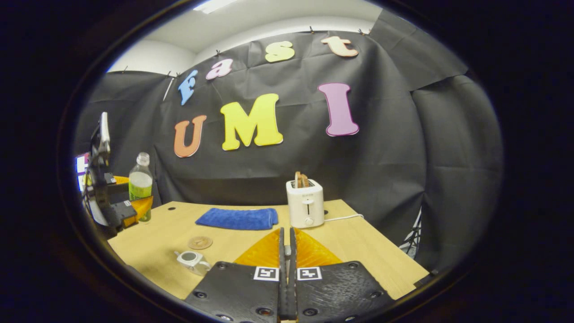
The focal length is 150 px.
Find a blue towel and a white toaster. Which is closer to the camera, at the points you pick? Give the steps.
Blue towel: at (228, 219), depth ≈ 58.0 cm
White toaster: at (303, 196), depth ≈ 43.9 cm
Comparison: 43.9 < 58.0
Closer to the camera: white toaster
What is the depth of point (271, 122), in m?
0.655
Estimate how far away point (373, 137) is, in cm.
51.5
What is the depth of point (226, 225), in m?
0.518
